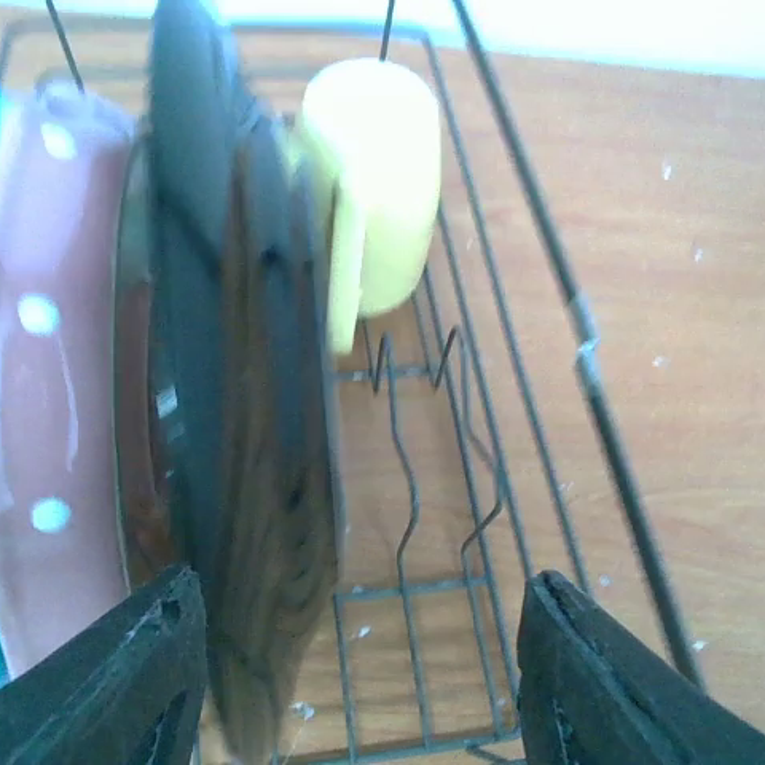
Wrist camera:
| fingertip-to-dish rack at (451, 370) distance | 10.1 inches. |
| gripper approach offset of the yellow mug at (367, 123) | 8.5 inches. |
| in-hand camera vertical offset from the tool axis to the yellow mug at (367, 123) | 1.8 inches up. |
